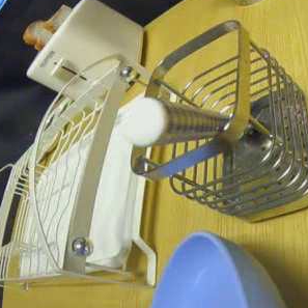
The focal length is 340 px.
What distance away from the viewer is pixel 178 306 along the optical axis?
0.222 meters

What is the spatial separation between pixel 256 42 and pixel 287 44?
0.051m

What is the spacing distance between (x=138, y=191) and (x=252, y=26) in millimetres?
263

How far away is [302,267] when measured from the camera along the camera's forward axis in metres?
0.196

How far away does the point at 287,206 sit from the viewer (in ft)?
0.698

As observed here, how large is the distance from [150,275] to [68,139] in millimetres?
427

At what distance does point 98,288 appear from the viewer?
14.59 inches

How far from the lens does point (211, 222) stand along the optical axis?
283mm

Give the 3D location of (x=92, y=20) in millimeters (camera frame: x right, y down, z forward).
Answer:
(-124, -260, 539)

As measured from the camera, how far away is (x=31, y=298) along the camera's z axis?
1.798 feet

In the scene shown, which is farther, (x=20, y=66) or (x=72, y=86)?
(x=20, y=66)

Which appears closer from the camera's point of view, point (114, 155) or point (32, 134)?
point (114, 155)

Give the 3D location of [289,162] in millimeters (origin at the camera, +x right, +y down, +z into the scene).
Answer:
(79, 5, 187)

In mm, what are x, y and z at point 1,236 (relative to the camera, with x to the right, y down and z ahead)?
(-301, 155, 580)

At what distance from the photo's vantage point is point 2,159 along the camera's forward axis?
1176 mm

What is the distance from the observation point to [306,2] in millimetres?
330

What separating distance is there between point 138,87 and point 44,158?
343mm

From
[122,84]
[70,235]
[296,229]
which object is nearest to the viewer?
[296,229]

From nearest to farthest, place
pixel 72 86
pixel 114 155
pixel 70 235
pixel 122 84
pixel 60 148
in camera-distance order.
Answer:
1. pixel 70 235
2. pixel 122 84
3. pixel 114 155
4. pixel 72 86
5. pixel 60 148

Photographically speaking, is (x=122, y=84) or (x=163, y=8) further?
(x=163, y=8)

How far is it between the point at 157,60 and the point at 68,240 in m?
0.415

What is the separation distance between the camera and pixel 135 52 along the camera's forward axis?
1.858 ft

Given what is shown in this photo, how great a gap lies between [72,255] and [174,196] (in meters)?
0.134
